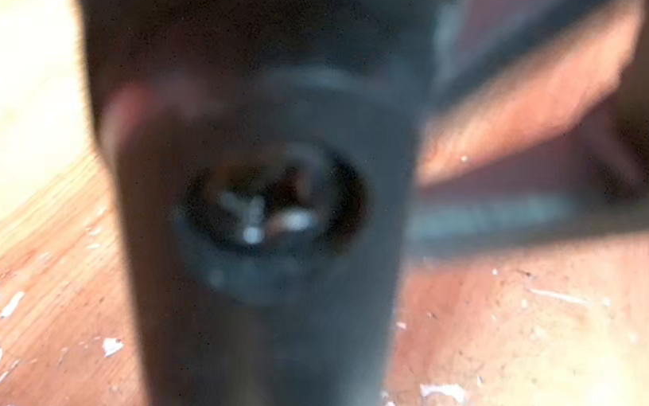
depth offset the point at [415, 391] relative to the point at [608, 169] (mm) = 107
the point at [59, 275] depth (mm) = 207
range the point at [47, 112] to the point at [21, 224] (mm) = 72
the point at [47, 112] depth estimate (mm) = 265
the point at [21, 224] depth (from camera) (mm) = 220
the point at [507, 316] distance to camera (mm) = 227
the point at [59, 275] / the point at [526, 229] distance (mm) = 183
